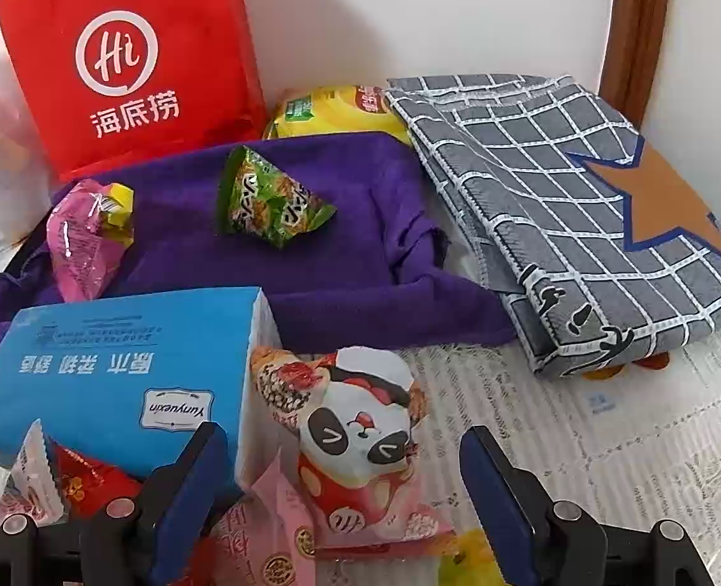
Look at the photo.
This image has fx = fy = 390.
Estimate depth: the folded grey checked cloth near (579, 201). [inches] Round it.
11 inches

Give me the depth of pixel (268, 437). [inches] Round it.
5 inches

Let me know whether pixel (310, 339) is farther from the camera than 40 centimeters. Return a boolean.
false

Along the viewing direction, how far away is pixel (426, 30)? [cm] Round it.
38 centimeters

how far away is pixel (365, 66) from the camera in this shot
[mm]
400 millimeters

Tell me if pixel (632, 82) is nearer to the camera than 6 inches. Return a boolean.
false

